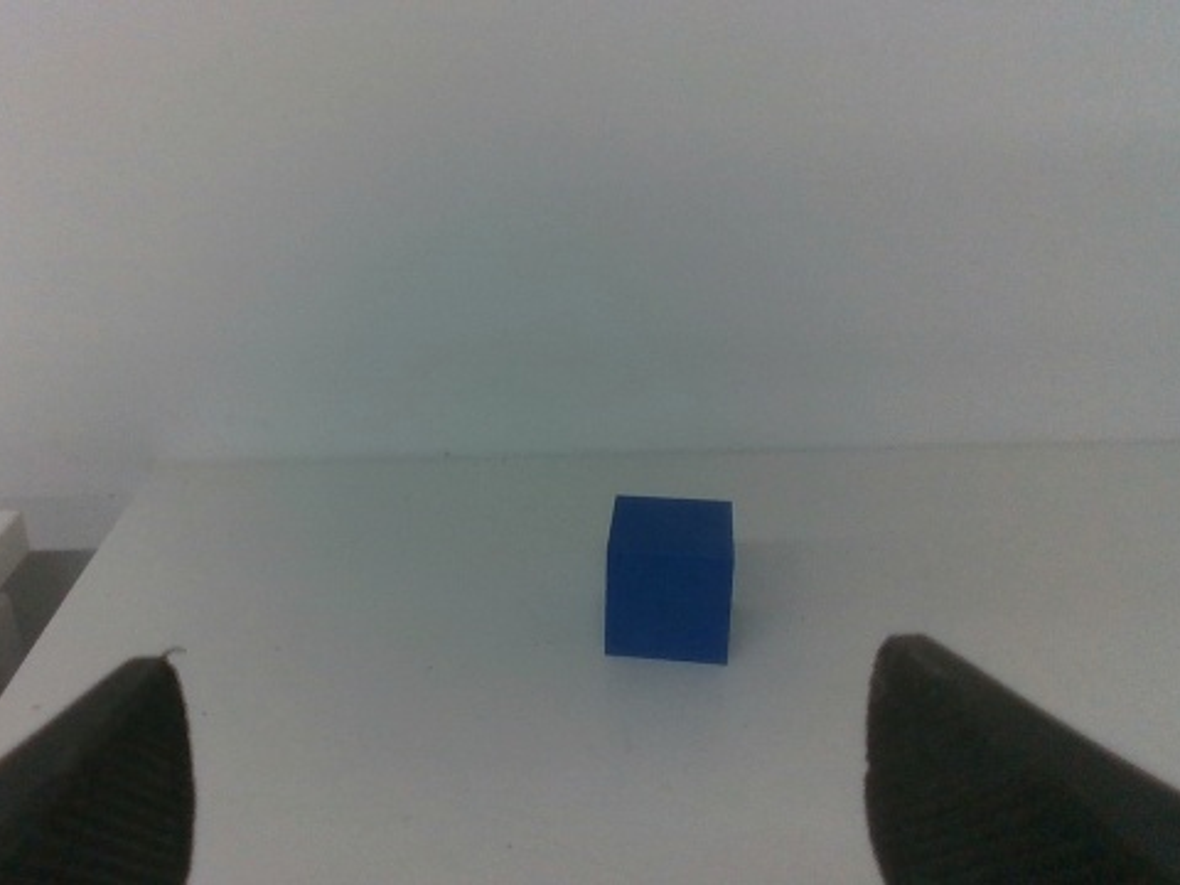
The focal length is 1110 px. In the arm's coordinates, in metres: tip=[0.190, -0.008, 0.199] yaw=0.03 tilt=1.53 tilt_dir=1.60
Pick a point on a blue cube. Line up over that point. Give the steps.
Blue cube: pixel (669, 581)
Going straight down, the gripper lands: below the image
Gap right in the image ≈ 0.067 m
Gap up in the image ≈ 0.289 m
Image right, in the arm's axes = (cos(yaw), sin(yaw)) = (cos(0.03), sin(0.03)) = (1.000, 0.030)
Image up, in the arm's axes = (-sin(yaw), cos(yaw)) = (-0.030, 1.000)
Move = gap right * image right + gap up * image up = 0.067 * (1.000, 0.030) + 0.289 * (-0.030, 1.000) = (0.058, 0.291) m
New position = tip + move = (0.190, -0.008) + (0.058, 0.291) = (0.248, 0.283) m
Length of the move = sqrt(0.058^2 + 0.291^2) = 0.297 m
Already lined up (within 0.02 m)? 0.297 >= 0.02, so no
